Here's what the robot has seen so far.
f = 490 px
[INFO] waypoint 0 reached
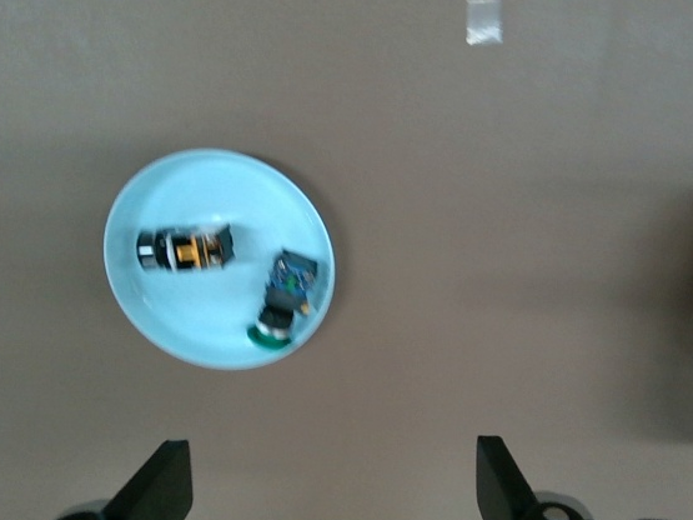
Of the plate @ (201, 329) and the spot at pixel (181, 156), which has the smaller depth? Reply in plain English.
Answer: The spot at pixel (181, 156) is the nearer one.
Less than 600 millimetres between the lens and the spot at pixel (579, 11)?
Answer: yes
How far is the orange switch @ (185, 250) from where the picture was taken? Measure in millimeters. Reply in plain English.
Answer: I'd say 375 millimetres.
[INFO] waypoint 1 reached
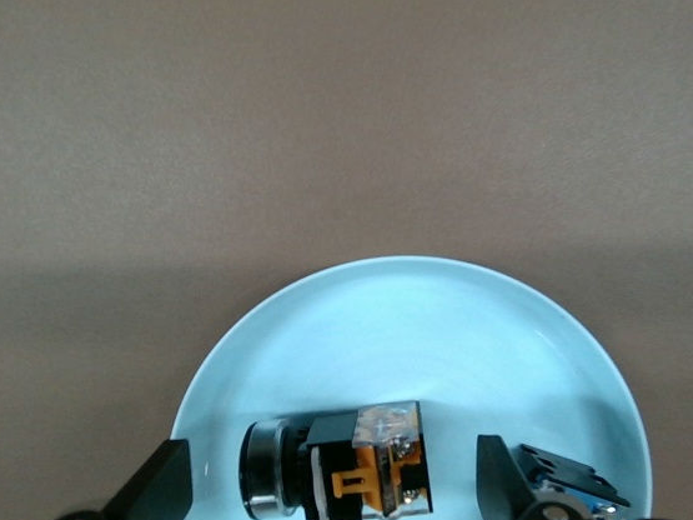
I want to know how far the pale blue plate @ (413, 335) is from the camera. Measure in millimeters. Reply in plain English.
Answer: Approximately 195 millimetres.
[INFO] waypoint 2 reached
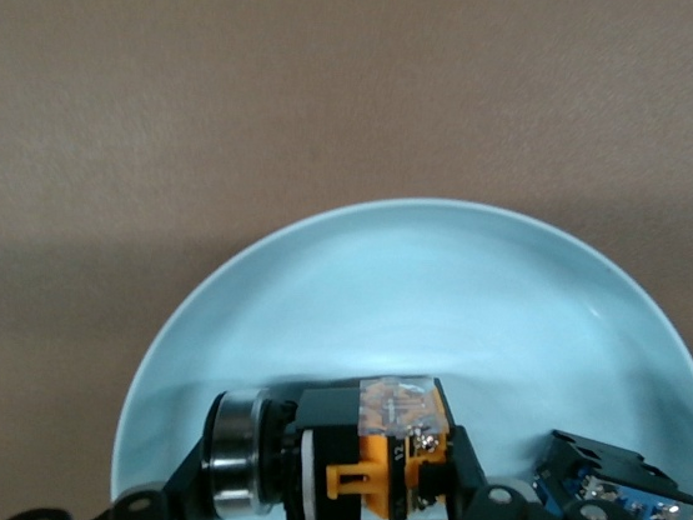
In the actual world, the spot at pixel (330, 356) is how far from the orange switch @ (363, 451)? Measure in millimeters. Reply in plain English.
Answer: Looks like 39 millimetres.
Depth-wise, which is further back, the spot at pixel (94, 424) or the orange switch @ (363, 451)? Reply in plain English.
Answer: the spot at pixel (94, 424)
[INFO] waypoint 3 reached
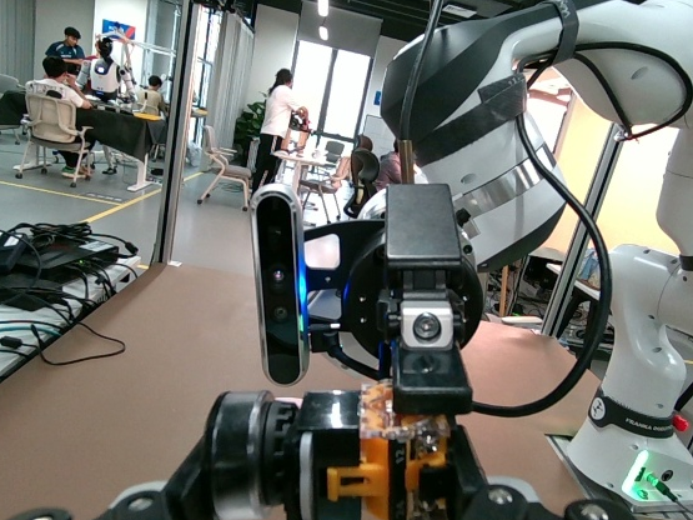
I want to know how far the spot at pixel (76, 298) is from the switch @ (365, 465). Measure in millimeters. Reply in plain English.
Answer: I'd say 1133 millimetres.
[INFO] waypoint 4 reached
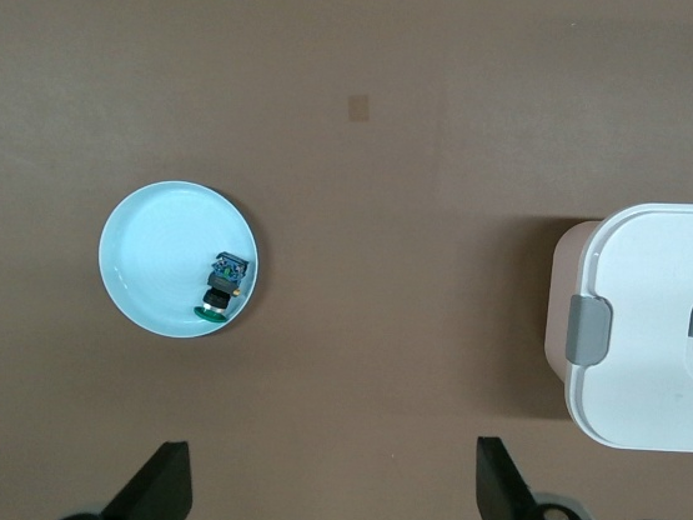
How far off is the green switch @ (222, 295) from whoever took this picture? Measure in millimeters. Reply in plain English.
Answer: Somewhere near 570 millimetres.
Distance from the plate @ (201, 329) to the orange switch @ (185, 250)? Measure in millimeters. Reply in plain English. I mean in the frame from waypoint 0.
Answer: ~88 millimetres
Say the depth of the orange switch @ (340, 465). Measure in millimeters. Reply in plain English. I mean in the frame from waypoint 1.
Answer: Around 168 millimetres.
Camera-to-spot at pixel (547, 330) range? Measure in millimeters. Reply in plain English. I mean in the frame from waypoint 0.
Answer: Roughly 424 millimetres from the viewpoint.
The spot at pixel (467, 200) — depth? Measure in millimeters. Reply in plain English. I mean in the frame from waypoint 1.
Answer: It's roughly 193 millimetres from the lens.
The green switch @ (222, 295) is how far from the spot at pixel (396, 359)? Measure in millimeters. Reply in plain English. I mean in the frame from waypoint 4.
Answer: 224 millimetres
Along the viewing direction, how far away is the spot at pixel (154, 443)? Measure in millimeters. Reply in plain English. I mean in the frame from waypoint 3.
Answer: Roughly 700 millimetres from the viewpoint.
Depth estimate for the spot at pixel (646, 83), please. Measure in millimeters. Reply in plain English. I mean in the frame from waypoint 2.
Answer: Roughly 147 millimetres from the viewpoint.
